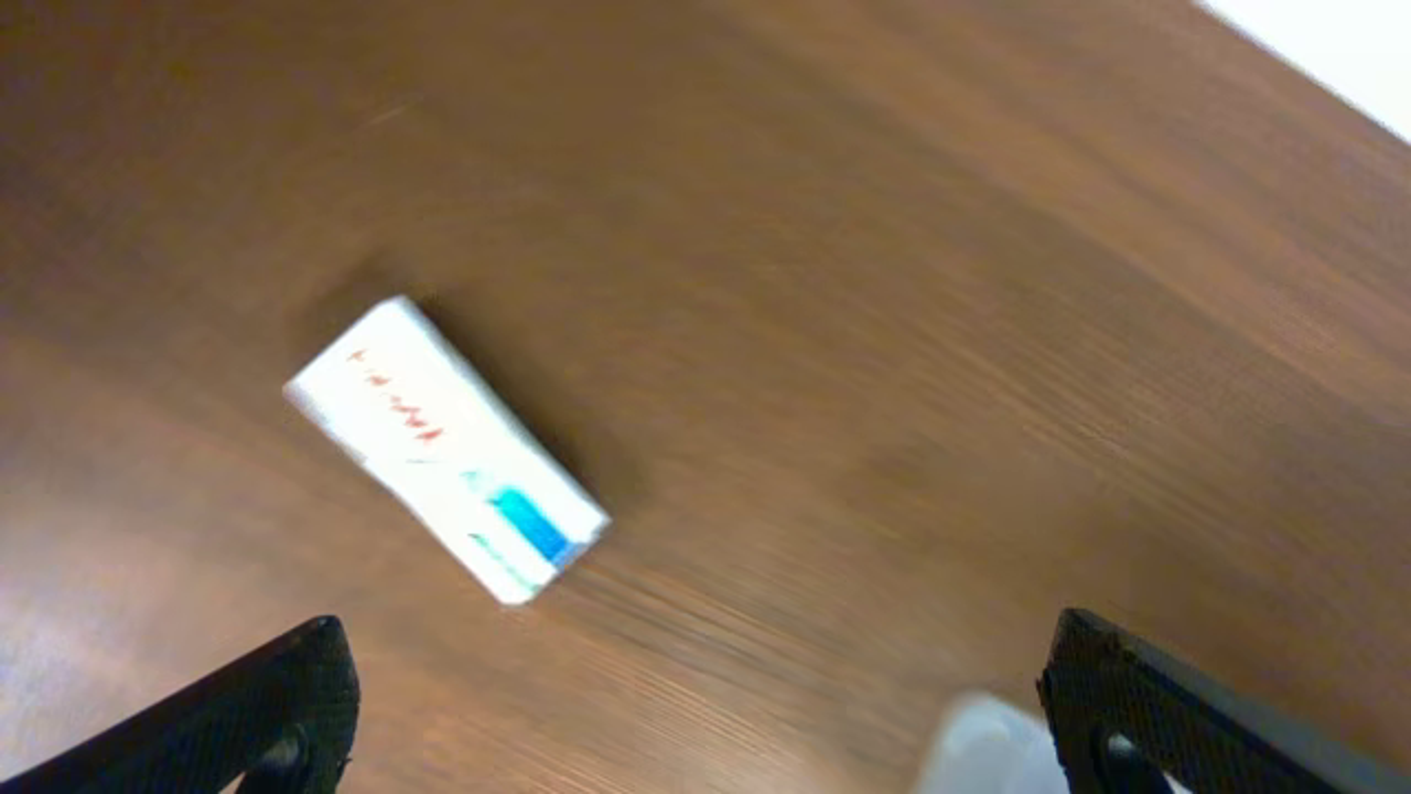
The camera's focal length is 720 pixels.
Measured end to end, the white box is approximately 0.125 meters.
The span of the white box from edge to edge is 0.053 meters.
From the viewpoint of this photo, the white box is 0.277 meters away.
